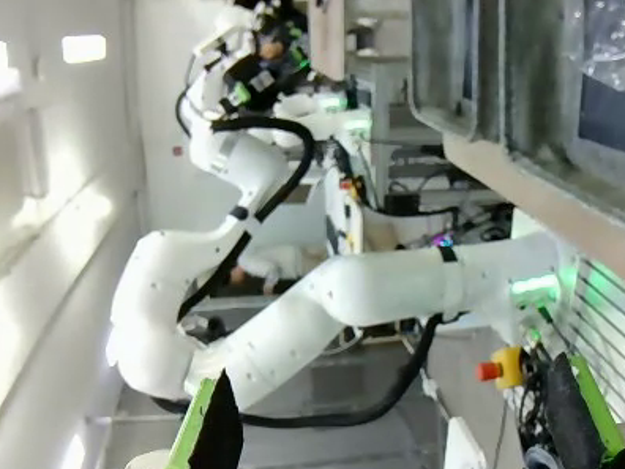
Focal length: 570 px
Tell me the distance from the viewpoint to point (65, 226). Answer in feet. 12.0 feet
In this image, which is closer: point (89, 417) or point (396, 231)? Point (396, 231)
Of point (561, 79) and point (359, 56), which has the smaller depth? Point (561, 79)
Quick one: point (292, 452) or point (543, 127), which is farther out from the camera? Point (292, 452)
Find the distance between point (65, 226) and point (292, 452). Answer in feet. 7.2 feet
